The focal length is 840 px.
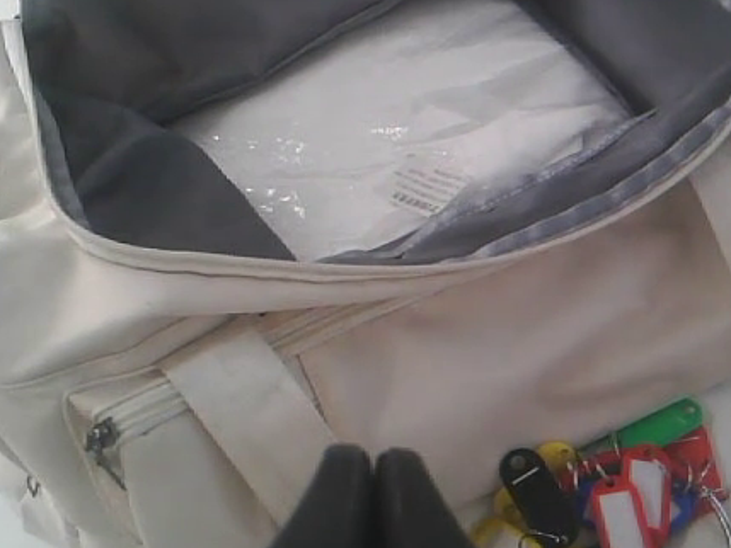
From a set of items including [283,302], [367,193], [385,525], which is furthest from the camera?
[367,193]

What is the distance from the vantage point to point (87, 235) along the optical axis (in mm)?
319

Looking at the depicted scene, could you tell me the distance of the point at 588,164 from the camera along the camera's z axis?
1.109 feet

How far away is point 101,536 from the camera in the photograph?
0.37m

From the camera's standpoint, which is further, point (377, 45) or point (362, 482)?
point (377, 45)

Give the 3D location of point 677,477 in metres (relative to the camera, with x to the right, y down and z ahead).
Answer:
(0.139, 0.091, 0.373)

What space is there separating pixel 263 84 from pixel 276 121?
3.1cm

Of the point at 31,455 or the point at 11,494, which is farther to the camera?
the point at 11,494

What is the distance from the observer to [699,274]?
358mm

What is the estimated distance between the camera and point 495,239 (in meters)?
0.33

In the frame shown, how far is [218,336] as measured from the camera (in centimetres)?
32.2

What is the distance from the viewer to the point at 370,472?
107 millimetres

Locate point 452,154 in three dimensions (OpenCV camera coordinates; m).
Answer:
(0.043, -0.060, 0.419)

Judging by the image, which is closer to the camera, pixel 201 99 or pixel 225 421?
pixel 225 421

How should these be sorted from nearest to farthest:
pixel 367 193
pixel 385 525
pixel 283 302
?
pixel 385 525
pixel 283 302
pixel 367 193

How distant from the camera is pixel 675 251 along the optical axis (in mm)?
357

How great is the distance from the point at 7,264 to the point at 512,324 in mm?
204

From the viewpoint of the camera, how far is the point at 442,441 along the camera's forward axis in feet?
1.19

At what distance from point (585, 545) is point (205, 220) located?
22.2 cm

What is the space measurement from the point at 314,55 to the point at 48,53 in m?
0.14

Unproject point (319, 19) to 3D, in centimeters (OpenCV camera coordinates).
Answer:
(-2.6, -14.4, 48.0)

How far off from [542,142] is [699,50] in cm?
7.9

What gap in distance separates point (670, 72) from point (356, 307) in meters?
0.17
